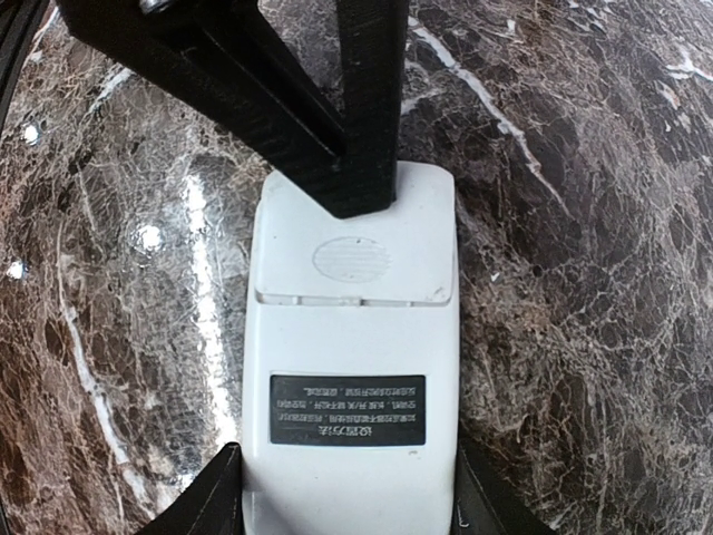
> is point column 98, row 99 nearer to camera compared to point column 537, row 271
(yes/no)
no
> What's the distance to point column 632, row 514 from the camera position? (Unit: inches) Round it. Use a full sentence.
From the lens, point column 632, row 514 is about 3 inches away.
> 10 inches — is point column 40, row 464 closer than that to the camera? (yes/no)
yes
> What's the z-distance of point column 560, row 197 from the camera? (Unit: inches) Round it. Use a full sentence.
As far as I can tell, point column 560, row 197 is 4 inches from the camera.
